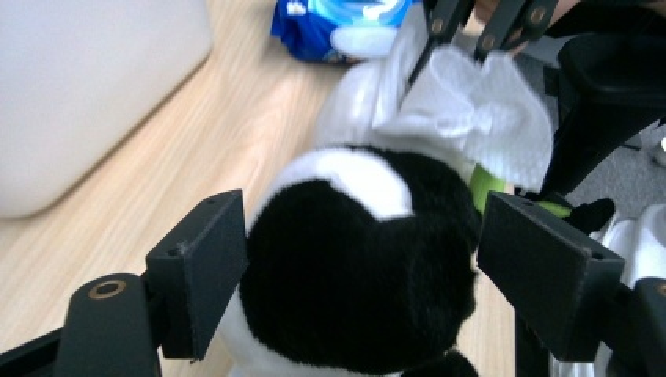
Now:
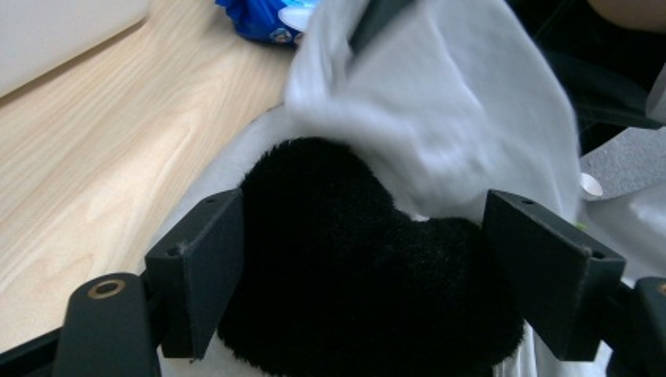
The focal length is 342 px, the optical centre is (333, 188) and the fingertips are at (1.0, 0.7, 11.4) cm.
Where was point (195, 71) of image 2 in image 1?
[257, 102]
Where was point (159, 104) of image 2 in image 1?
[230, 140]
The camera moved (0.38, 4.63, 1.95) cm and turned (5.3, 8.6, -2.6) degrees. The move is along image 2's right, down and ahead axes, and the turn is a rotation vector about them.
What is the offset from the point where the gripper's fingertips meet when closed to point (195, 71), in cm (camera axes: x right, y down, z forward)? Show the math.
Match in image 1: (257, 102)
Lens distortion: small
With the camera's turn undone = (257, 102) rotated by (-5.3, -8.6, 2.6) degrees = (206, 127)
Shift in y = 127 - 71 = 56 px
Pixels from centre = 127 - 188 = -61 px
Depth = (focal length * move down - pixels from centre * move ahead) / shift = (342 * 4.63 - (-61) * 1.95) / 56 = (1583.46 - (-118.95)) / 56 = 1702.41 / 56 = 30.4 cm
Right of the camera = (x - centre x) * depth / focal length = (195 - 333) * 30.4 / 342 = -12.3 cm
Down from the camera = (y - centre y) * depth / focal length = (71 - 188) * 30.4 / 342 = -10.4 cm
From the fingertips = (right, down, depth) - fingertips = (-12.3, -10.4, 30.4) - (1.0, 0.7, 11.4) = (-13.3, -11.1, 19.0) cm
Would the fingertips close on that exact spot? no
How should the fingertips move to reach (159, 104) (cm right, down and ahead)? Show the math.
Match in image 1: (230, 140)
Lens distortion: small
With the camera's turn undone = (230, 140) rotated by (-5.3, -8.6, 2.6) degrees = (174, 164)
Shift in y = 164 - 104 = 60 px
Pixels from centre = 164 - 188 = -24 px
Depth = (focal length * move down - pixels from centre * move ahead) / shift = (342 * 4.63 - (-24) * 1.95) / 60 = (1583.46 - (-46.8)) / 60 = 1630.26 / 60 = 27.2 cm
Right of the camera = (x - centre x) * depth / focal length = (159 - 333) * 27.2 / 342 = -13.8 cm
Down from the camera = (y - centre y) * depth / focal length = (104 - 188) * 27.2 / 342 = -6.7 cm
From the fingertips = (right, down, depth) - fingertips = (-13.8, -6.7, 27.2) - (1.0, 0.7, 11.4) = (-14.8, -7.4, 15.8) cm
Would the fingertips close on that exact spot? no
